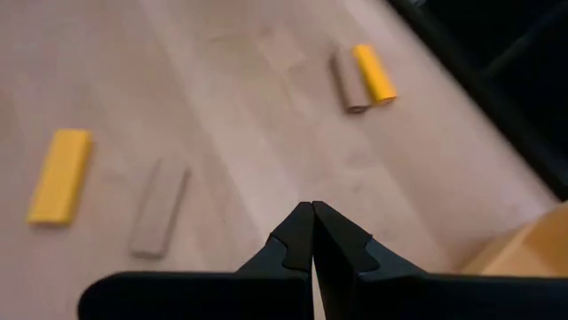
* **delta to the yellow block near (51, 210) (gripper frame) (meters; positive means right and up and forward):** (-0.178, -0.048, +0.081)
